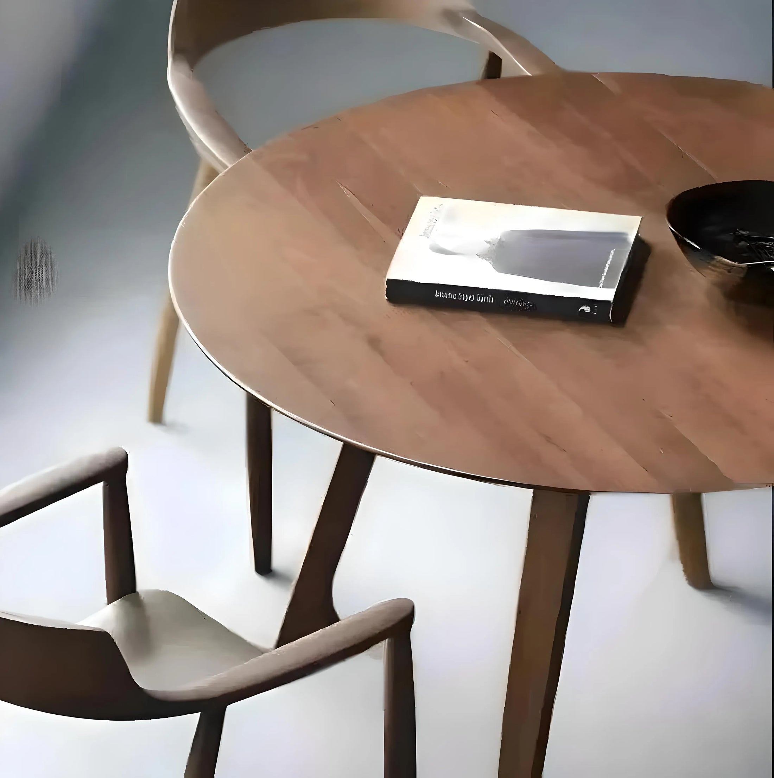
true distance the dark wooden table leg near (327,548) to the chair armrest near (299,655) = 2 ft
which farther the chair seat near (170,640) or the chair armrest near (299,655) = the chair seat
